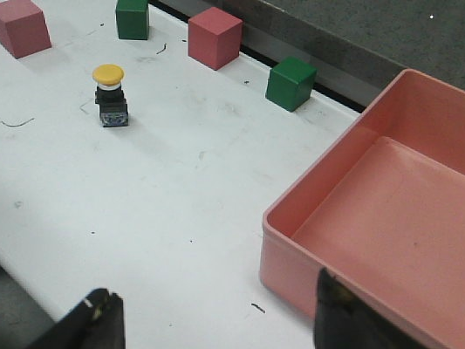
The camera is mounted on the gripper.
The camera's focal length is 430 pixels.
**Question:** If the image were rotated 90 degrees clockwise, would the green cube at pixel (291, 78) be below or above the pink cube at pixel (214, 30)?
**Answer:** below

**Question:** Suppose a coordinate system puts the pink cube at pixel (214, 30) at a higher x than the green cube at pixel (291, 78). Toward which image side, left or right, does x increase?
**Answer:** left

